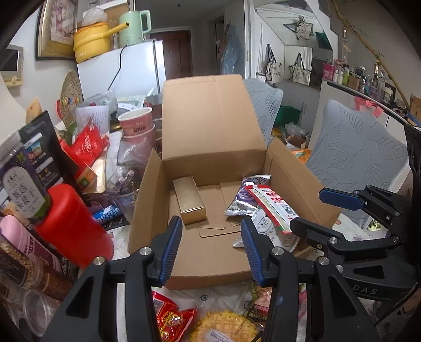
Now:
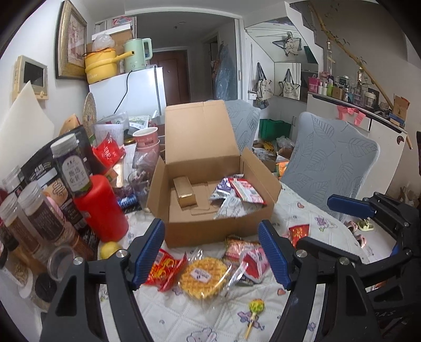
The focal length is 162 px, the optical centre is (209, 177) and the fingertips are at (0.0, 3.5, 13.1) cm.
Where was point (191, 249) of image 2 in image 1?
[201, 292]
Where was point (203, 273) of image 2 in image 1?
[223, 339]
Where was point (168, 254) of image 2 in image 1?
[171, 301]
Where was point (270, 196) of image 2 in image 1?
[318, 221]
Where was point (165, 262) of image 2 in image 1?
[167, 318]
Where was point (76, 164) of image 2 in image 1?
[20, 181]
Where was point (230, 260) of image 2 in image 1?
[260, 316]
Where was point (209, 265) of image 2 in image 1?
[232, 326]
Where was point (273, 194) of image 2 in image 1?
[325, 219]
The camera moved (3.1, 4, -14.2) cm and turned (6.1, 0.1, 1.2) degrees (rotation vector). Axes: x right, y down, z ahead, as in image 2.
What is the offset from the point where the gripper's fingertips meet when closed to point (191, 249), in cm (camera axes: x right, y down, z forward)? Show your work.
In image 1: (201, 292)
Lens distortion: too large to triangulate
Estimated depth ≈ 32.0 cm
Right of the camera ≈ -3.9 cm
Down from the camera ≈ 15.2 cm
From the fingertips = (right, down, depth) - fingertips = (-3.9, 15.2, 32.0) - (0.0, 3.5, 13.1) = (-3.9, 11.7, 18.9) cm
Between the fingers? no
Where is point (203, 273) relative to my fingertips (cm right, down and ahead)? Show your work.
In image 1: (223, 339)
Lens distortion: too large to triangulate
Estimated depth ≈ 23.8 cm
Right of the camera ≈ -1.1 cm
Down from the camera ≈ 16.2 cm
From the fingertips = (right, down, depth) - fingertips = (-1.1, 16.2, 23.8) - (0.0, 3.5, 13.1) = (-1.1, 12.7, 10.7) cm
Between the fingers? no
